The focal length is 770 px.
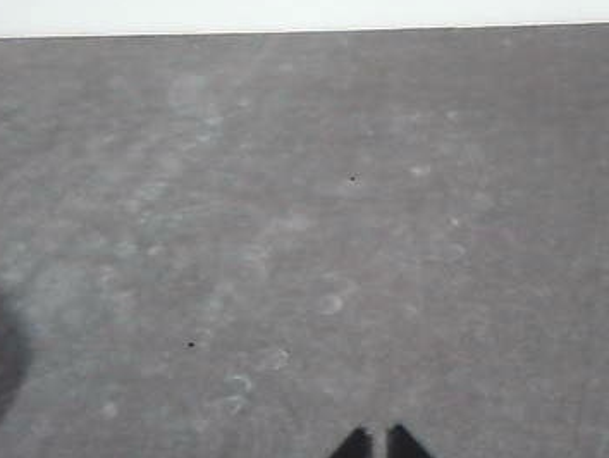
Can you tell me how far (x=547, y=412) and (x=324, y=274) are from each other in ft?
0.438

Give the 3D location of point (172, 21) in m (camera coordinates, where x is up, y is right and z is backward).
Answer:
(0.190, -0.119, -0.739)

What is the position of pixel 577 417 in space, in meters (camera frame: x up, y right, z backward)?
(-0.070, 0.101, -0.278)

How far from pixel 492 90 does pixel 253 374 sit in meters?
0.331

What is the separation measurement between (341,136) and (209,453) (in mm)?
280

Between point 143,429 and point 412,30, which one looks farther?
point 412,30

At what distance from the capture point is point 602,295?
340mm

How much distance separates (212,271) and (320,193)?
0.303 ft

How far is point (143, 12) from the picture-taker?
0.740 meters

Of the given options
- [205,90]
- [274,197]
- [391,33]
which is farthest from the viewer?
[391,33]

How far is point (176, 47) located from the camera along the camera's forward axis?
71.2 centimetres

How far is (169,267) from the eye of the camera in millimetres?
397

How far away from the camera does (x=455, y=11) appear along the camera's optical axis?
0.686 meters

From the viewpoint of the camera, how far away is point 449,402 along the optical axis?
0.292 m

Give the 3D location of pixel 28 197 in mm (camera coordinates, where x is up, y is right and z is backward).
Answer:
(18, -164, -484)

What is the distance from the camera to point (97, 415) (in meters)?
0.308

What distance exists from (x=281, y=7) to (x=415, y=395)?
496mm

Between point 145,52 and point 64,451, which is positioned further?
point 145,52

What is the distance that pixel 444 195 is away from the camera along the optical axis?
1.425 feet

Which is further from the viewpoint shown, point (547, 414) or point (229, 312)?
point (229, 312)

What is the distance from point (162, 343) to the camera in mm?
343

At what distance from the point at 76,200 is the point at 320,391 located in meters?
0.233

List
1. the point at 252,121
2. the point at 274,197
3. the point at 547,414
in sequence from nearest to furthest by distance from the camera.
the point at 547,414 < the point at 274,197 < the point at 252,121
